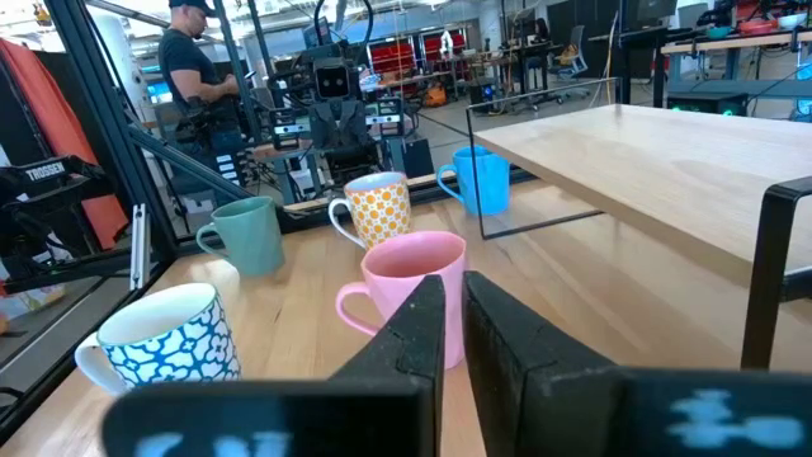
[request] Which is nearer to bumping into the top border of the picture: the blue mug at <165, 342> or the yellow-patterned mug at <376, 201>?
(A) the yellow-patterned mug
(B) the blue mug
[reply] A
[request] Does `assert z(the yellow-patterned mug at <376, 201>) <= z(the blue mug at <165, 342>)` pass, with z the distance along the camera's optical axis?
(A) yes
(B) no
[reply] B
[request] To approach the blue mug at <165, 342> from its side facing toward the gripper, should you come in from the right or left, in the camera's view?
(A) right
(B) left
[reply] A
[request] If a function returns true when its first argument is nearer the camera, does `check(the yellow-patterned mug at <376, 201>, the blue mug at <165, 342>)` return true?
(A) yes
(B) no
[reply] B
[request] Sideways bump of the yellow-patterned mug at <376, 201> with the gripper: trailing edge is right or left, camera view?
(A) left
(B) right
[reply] B
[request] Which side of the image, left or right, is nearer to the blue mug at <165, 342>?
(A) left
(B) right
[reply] A
